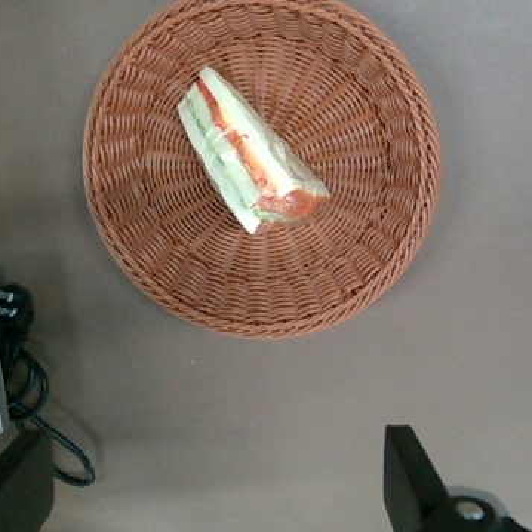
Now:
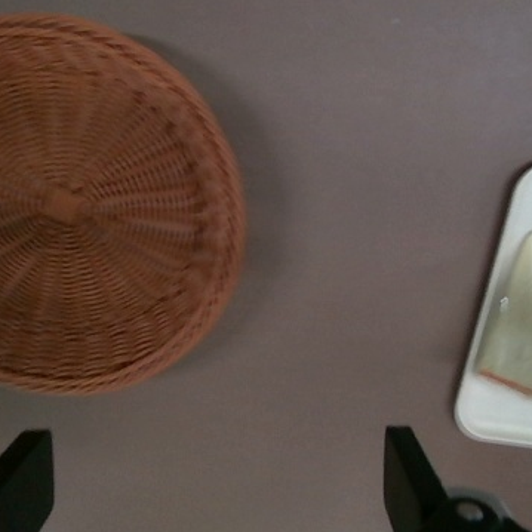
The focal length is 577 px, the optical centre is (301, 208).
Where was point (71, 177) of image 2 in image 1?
hidden
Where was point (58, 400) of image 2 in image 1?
[296, 350]
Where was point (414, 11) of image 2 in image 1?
out of view
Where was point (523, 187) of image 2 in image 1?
out of view
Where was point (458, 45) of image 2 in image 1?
out of view
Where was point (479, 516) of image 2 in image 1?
on the gripper
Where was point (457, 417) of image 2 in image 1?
out of view
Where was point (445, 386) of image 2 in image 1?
out of view
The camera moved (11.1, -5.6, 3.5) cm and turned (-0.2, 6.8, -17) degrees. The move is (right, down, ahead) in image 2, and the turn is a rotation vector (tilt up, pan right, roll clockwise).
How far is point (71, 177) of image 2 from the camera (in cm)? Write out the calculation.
Same point in image 1: hidden, so can't triangulate
Depth: about 46.3 cm
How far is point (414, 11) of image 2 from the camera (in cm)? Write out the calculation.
Same point in image 1: out of view, so can't triangulate
Depth: about 44.9 cm
